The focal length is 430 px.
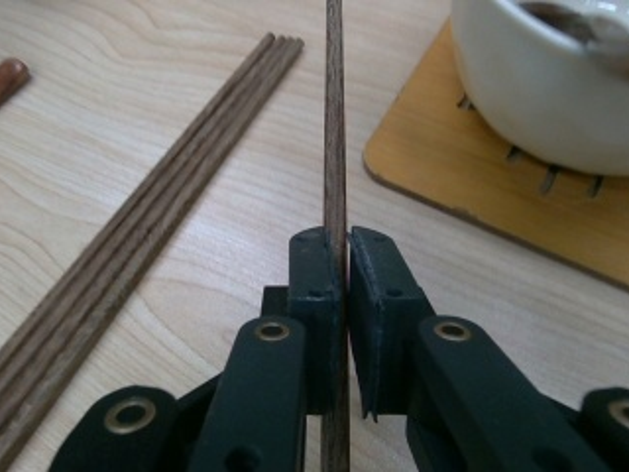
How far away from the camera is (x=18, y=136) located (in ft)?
0.628

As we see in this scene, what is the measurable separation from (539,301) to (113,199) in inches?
6.50

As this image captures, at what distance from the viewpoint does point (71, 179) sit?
179mm

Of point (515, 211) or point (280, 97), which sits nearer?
point (515, 211)

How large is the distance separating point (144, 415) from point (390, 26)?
207 mm

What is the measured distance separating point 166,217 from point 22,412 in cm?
7.9

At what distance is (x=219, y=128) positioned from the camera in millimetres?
181

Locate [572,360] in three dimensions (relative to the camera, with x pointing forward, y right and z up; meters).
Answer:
(0.136, 0.081, -0.039)

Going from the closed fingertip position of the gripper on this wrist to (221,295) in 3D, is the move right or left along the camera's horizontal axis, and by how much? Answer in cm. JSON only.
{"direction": "left", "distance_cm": 3.9}

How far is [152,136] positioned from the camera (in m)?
0.187

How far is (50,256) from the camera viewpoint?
6.41 inches

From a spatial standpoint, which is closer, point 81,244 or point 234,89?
point 81,244

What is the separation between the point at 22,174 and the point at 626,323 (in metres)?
0.239

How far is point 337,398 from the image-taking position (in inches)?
3.20

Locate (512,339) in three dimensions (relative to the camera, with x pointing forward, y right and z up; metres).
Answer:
(0.140, 0.064, -0.033)

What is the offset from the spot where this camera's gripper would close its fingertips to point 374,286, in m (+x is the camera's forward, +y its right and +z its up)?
(-0.031, 0.006, -0.003)

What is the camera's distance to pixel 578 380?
133mm

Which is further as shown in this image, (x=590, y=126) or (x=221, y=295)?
(x=221, y=295)

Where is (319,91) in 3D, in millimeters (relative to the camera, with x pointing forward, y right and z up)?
(192, 2, 65)

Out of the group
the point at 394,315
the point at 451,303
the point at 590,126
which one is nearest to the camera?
the point at 394,315

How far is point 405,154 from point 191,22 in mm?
137

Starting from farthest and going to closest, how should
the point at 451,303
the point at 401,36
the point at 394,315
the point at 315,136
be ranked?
the point at 401,36 → the point at 315,136 → the point at 451,303 → the point at 394,315

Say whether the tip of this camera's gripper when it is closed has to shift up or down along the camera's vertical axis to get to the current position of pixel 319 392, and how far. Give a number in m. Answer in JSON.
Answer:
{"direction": "down", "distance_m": 0.023}

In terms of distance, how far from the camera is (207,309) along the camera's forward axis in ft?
0.493

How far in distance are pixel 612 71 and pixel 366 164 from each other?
0.086 m

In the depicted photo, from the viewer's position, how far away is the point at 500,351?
0.219 feet

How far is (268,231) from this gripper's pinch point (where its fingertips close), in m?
0.056
